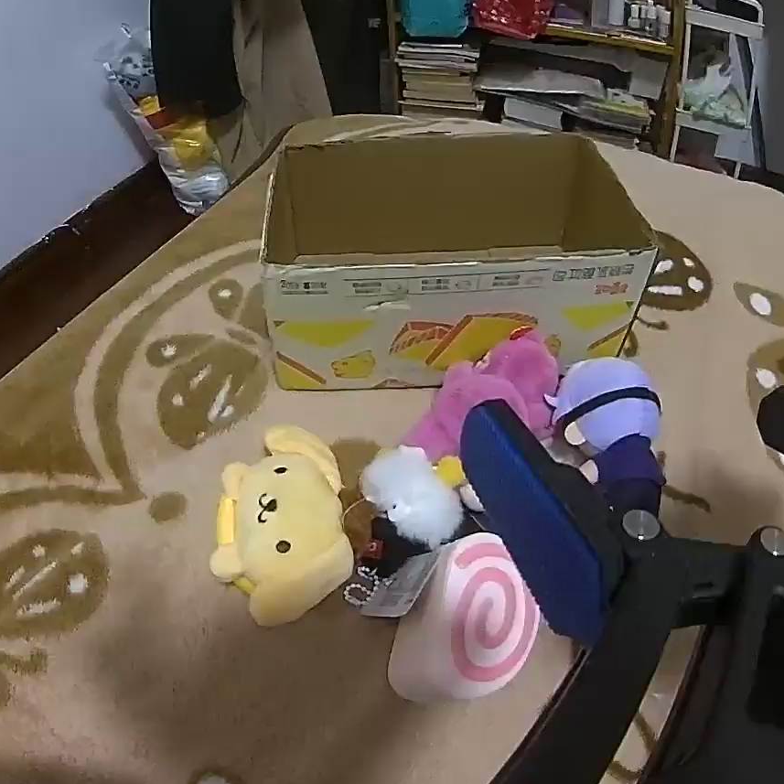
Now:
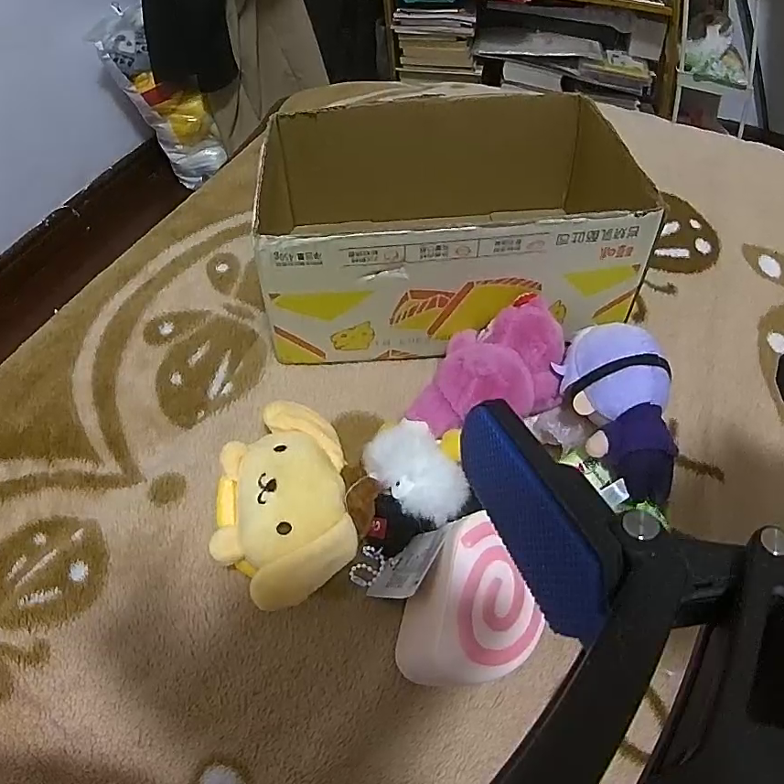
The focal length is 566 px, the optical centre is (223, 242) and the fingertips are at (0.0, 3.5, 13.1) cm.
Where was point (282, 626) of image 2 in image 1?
[279, 642]
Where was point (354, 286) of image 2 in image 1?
[357, 316]
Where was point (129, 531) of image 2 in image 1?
[129, 546]
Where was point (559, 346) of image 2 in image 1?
[553, 378]
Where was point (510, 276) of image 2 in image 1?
[507, 310]
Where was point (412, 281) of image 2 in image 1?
[412, 312]
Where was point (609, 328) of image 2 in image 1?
[602, 362]
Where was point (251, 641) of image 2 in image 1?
[248, 656]
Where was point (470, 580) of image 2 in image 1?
[462, 600]
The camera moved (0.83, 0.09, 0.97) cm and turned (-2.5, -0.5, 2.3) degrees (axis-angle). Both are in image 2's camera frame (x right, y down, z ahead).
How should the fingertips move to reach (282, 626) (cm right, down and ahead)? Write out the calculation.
In image 1: (279, 642)
Lens distortion: too large to triangulate
Depth by eye ~ 22.7 cm
Right of the camera ~ 2.8 cm
Down from the camera ~ 18.6 cm
From the fingertips = (right, down, depth) - fingertips = (2.8, 18.6, 22.7) - (0.0, 3.5, 13.1) = (2.8, 15.1, 9.6) cm
Is that point where the fingertips would close? no
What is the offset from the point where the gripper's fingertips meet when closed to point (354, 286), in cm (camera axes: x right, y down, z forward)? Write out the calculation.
In image 1: (357, 316)
Lens distortion: too large to triangulate
Depth by eye ~ 30.6 cm
Right of the camera = (x - centre x) * depth / focal length = (354 - 223) * 30.6 / 566 = 7.1 cm
Down from the camera = (y - centre y) * depth / focal length = (286 - 242) * 30.6 / 566 = 2.4 cm
From the fingertips = (right, down, depth) - fingertips = (7.1, 2.4, 30.6) - (0.0, 3.5, 13.1) = (7.1, -1.1, 17.5) cm
Is that point where the fingertips would close? no
